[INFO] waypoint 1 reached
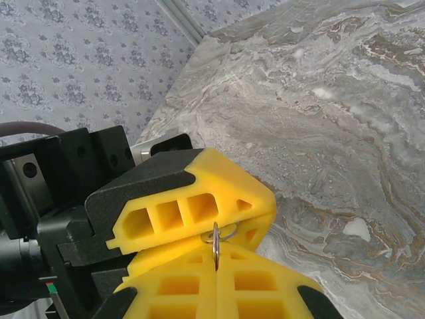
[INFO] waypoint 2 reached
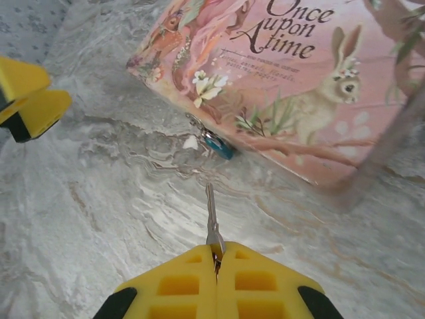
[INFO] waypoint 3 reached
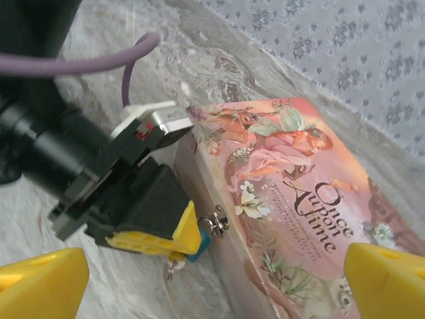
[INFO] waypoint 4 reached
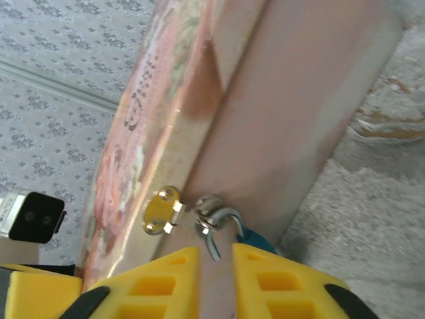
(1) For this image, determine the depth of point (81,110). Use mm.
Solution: 760 millimeters
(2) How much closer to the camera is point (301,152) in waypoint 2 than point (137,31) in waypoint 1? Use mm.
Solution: 524 millimeters
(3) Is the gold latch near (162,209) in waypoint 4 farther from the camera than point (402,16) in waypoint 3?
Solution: no
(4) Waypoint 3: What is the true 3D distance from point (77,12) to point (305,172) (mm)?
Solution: 488 millimeters
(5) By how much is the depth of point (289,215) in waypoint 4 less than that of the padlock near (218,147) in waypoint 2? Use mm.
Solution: 95 millimeters
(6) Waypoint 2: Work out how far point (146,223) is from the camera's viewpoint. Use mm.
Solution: 297 millimeters
